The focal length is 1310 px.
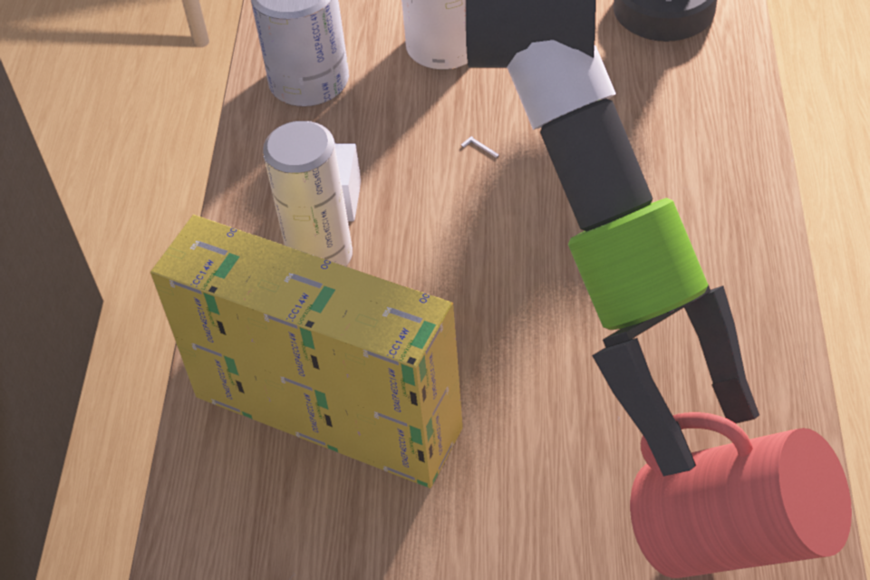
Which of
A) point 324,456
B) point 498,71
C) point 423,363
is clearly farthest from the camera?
point 498,71

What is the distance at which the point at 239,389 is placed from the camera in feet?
3.126

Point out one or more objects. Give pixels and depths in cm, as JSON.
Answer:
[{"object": "mug", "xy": [741, 502], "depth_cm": 79.2}, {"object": "box", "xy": [314, 347], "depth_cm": 85.5}]

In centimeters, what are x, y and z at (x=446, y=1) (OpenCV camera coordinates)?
(1.0, -25.0, 113.4)

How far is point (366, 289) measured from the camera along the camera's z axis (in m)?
0.856

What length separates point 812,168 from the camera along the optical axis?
1981 millimetres

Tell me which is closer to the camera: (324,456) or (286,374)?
(286,374)

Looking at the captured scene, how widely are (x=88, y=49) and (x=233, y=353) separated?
147.4 centimetres

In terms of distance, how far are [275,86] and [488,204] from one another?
0.753 feet

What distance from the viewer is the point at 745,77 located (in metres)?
1.175

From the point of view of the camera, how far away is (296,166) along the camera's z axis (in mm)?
957

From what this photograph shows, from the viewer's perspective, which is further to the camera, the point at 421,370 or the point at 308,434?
the point at 308,434

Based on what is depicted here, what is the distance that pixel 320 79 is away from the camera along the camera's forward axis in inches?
45.59

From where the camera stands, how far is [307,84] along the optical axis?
115.8 cm

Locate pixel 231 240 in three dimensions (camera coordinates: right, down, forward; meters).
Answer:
(-0.138, -0.033, 0.888)

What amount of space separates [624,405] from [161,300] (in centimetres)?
32.6

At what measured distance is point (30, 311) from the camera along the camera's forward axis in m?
1.621

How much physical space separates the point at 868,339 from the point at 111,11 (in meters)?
1.383
